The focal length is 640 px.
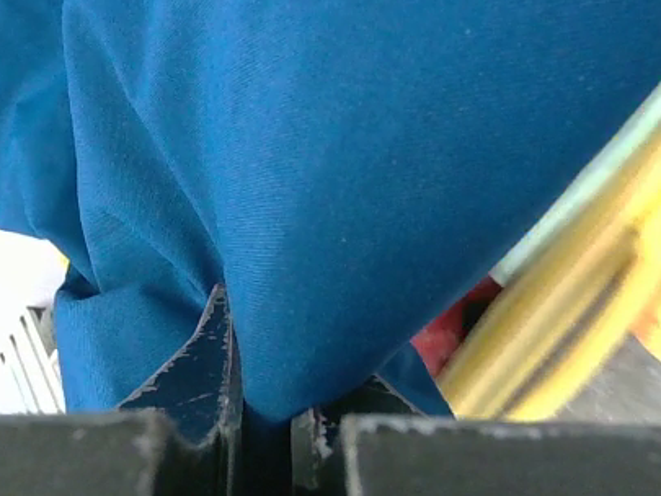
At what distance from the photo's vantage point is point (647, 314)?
31.5cm

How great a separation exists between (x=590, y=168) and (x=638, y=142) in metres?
0.020

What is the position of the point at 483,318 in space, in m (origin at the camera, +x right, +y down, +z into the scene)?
(0.065, 0.030, 0.280)

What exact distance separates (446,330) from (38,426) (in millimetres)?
283

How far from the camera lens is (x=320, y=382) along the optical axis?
88 millimetres

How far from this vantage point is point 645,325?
31.8 cm

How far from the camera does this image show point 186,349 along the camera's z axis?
0.100 m

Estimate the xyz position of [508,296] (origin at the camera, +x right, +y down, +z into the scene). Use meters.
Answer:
(0.074, 0.020, 0.275)

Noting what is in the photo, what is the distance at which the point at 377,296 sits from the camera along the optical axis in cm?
8.8

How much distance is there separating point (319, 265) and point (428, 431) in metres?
0.053

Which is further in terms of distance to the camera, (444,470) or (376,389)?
(376,389)

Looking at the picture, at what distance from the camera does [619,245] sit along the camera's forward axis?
286 mm

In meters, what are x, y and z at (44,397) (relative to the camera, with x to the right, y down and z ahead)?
(-0.315, 0.165, 0.684)

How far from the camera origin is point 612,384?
0.355m

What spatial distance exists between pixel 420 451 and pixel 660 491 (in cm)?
1.2

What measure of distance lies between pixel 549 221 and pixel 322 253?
0.678 feet

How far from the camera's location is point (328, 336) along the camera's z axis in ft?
0.285

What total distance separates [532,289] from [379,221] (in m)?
0.199

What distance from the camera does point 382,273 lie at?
8.8 centimetres
